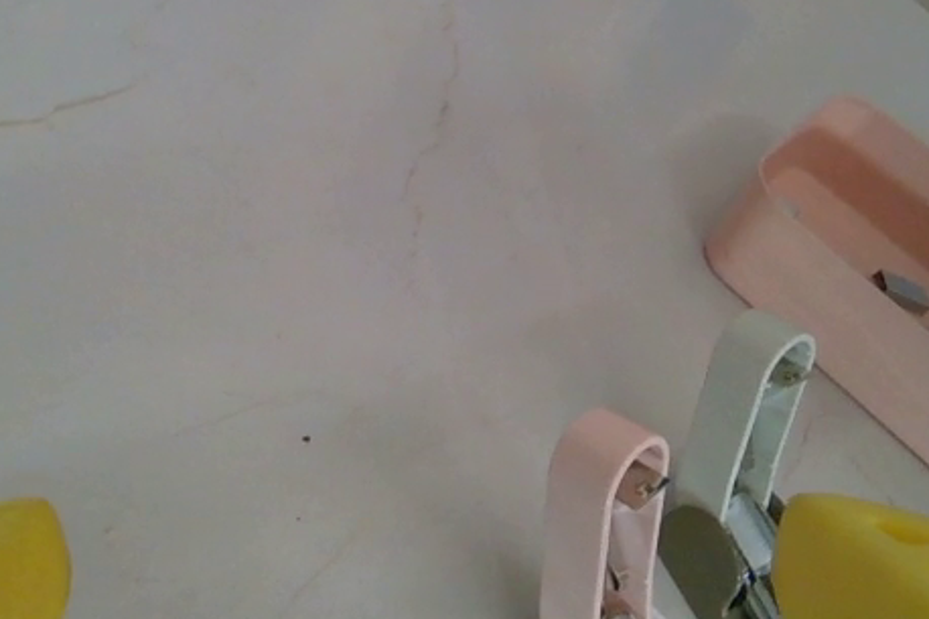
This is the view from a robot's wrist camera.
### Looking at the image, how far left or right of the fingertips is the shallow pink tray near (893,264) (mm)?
221 millimeters right.

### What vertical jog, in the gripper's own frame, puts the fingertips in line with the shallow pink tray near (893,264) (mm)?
96 millimeters down.

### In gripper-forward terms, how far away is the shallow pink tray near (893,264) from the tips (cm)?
26 centimeters.

